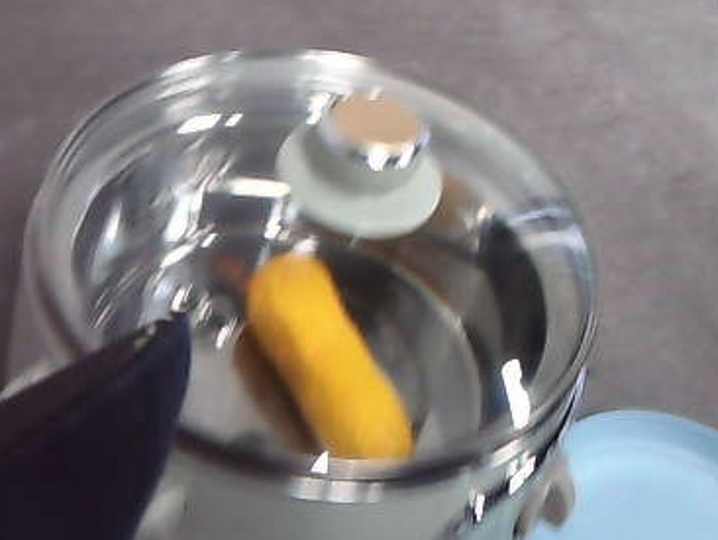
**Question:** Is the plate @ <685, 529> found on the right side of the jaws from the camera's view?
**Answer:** yes

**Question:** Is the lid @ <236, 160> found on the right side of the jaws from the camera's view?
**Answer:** no

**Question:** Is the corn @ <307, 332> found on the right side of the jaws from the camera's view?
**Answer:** no

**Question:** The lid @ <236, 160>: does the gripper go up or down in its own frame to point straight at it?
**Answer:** down

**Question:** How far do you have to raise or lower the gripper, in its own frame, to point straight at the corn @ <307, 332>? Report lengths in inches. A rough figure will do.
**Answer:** down by 6 inches

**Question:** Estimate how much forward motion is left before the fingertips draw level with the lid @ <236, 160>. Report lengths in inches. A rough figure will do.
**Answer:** 12 inches

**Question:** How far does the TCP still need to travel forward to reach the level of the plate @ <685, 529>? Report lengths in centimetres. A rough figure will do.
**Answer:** 27 centimetres

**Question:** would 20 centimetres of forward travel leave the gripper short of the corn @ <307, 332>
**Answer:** yes

